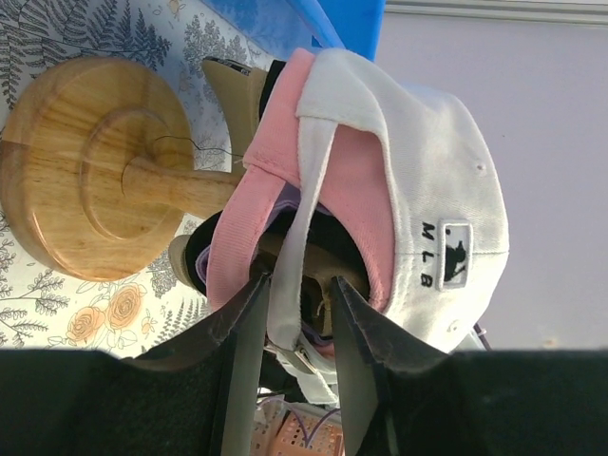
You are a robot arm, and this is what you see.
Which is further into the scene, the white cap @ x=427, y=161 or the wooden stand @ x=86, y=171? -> The wooden stand
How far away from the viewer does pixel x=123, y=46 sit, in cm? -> 25.6 centimetres
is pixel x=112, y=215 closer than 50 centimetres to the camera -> Yep
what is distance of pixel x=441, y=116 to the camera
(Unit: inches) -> 6.6 inches
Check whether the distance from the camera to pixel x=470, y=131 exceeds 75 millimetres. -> Yep
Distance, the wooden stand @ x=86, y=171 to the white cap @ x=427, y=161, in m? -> 0.195 metres
